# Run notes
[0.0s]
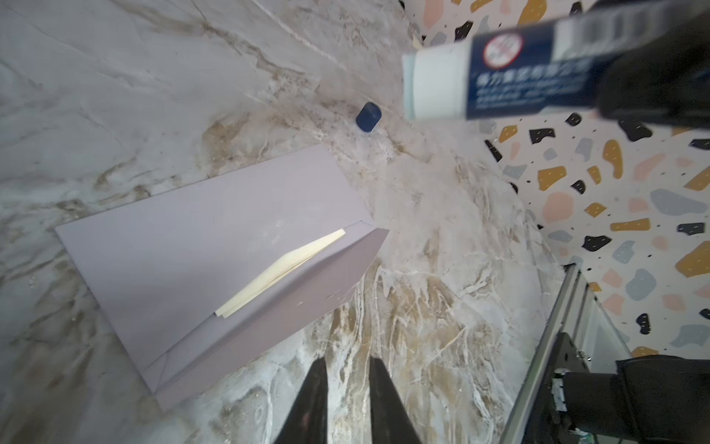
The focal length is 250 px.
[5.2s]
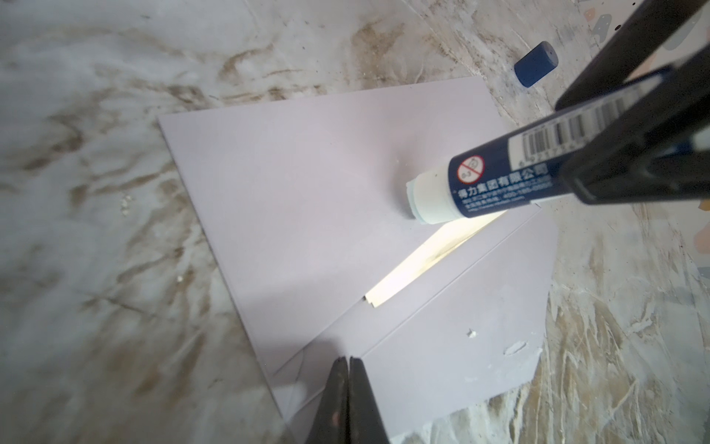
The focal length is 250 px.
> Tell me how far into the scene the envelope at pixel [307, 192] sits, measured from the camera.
11.0 centimetres
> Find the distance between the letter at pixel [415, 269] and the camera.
12.7 centimetres
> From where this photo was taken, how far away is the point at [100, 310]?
7.2 centimetres
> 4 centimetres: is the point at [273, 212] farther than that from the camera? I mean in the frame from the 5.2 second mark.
yep
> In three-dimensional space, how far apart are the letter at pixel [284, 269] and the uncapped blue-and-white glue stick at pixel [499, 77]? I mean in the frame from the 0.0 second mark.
18.2 centimetres
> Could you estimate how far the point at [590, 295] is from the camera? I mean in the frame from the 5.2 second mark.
20.5 centimetres
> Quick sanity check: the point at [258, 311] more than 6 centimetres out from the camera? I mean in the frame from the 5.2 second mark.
yep
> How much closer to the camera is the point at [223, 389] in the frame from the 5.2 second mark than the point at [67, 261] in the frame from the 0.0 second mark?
6.6 centimetres
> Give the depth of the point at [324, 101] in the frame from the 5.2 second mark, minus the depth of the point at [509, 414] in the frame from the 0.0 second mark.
-15.7 centimetres
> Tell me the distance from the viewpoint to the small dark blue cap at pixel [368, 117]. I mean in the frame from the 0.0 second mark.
31.4 centimetres
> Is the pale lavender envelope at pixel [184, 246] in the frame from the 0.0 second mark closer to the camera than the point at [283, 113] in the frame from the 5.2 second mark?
nope
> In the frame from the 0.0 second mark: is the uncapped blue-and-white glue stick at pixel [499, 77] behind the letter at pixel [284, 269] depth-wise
nope
